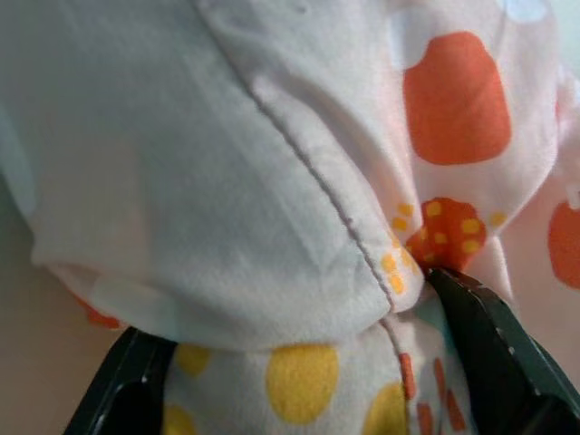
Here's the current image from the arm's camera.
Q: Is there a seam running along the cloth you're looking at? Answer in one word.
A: Yes
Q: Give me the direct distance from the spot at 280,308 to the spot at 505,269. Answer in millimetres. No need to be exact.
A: It comes to 71 mm.
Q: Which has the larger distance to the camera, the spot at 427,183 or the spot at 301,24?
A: It's the spot at 427,183.
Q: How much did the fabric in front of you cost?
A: I can't tell the fabric's price from this photo.
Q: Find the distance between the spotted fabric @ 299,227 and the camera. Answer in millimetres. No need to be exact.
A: Maybe 59 mm.
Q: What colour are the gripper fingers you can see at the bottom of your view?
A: Black.
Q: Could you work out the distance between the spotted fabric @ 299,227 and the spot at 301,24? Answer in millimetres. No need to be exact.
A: Around 33 mm.
